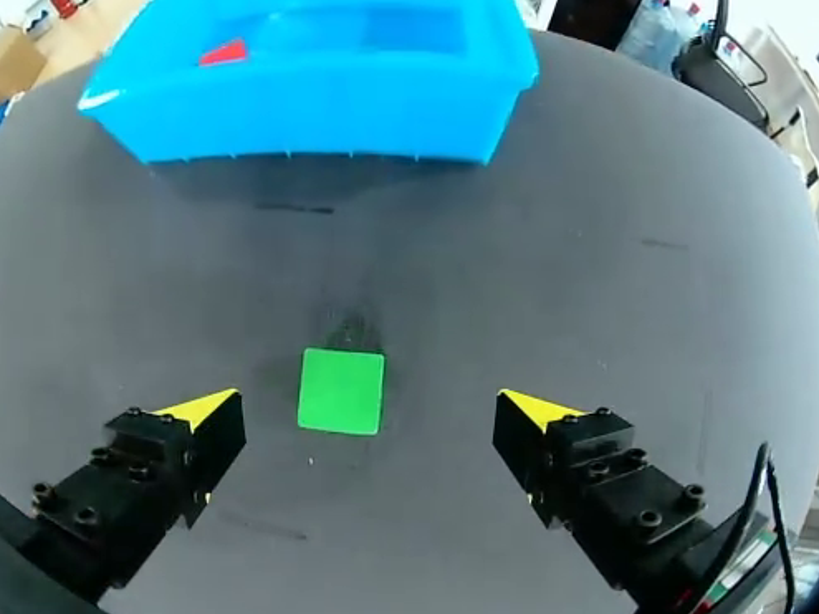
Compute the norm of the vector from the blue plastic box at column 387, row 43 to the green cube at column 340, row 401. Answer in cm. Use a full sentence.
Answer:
Measured in 3D, the distance from the blue plastic box at column 387, row 43 to the green cube at column 340, row 401 is 21.7cm.
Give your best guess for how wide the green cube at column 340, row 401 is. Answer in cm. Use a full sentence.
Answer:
The width across the green cube at column 340, row 401 works out to 2.9cm.
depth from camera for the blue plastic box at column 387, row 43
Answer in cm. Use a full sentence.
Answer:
The distance from the camera to the blue plastic box at column 387, row 43 is 19.9cm.
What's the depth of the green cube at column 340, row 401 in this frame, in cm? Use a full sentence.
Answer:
The distance between the lens and the green cube at column 340, row 401 is 11.6cm.
